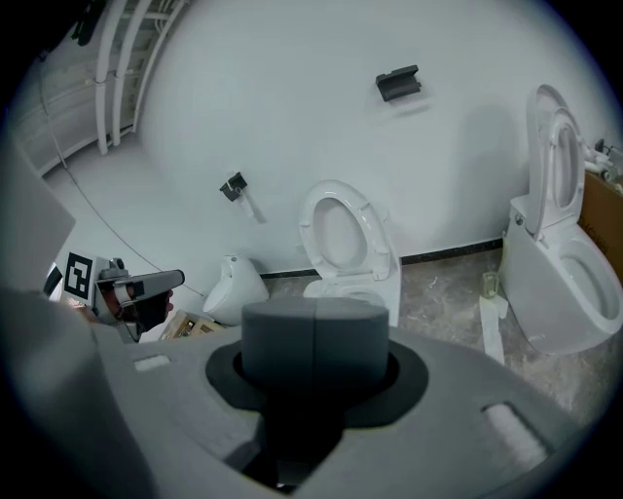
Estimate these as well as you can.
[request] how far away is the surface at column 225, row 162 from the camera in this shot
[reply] About 34.6 inches.
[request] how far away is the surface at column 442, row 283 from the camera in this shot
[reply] About 29.4 inches.
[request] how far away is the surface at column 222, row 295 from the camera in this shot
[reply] About 44.9 inches.
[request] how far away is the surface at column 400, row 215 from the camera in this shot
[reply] About 31.2 inches.
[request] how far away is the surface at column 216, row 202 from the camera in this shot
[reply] About 45.6 inches.
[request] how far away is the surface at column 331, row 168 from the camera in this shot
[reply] About 29.3 inches.
